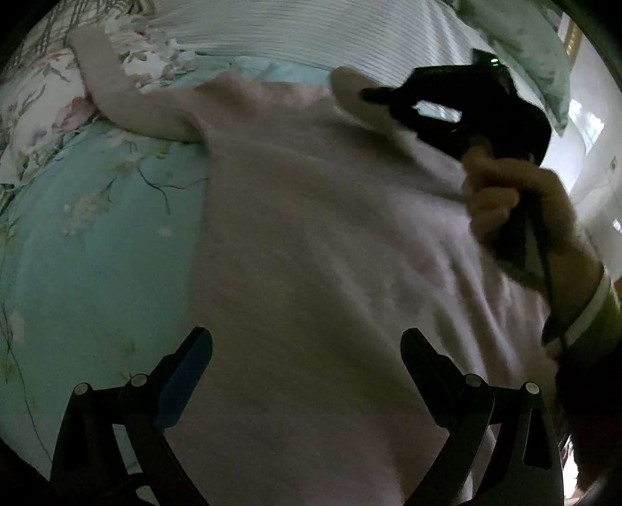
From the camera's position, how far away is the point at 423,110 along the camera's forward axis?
0.420 m

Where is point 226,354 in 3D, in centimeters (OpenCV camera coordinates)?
(-5.3, 6.4, 13.6)

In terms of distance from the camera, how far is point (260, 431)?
0.388ft

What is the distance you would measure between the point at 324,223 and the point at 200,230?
0.336ft

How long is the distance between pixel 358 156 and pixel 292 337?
20.8cm

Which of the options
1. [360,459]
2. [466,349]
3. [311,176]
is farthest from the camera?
[311,176]

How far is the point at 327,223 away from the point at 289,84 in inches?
11.09

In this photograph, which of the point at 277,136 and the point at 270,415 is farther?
the point at 277,136

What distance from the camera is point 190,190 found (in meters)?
0.201

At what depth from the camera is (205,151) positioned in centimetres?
22.8

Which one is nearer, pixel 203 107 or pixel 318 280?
pixel 318 280

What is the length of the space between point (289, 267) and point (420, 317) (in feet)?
0.362

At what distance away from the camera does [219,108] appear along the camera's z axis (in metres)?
0.259

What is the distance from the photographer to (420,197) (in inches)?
9.61

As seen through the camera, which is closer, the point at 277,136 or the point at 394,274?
the point at 394,274

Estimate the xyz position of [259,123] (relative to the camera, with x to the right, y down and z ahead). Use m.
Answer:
(-0.062, -0.157, 0.258)

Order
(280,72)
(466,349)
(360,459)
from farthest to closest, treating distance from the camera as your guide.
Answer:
(280,72) > (466,349) > (360,459)

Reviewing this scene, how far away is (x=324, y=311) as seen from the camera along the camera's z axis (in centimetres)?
16.2

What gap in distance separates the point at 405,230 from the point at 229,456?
0.230 metres

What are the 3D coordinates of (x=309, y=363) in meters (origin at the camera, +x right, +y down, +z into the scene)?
(-0.001, 0.071, 0.144)

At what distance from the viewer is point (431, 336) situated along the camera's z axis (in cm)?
16.7

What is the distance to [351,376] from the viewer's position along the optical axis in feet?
0.471

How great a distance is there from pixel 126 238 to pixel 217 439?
0.600ft
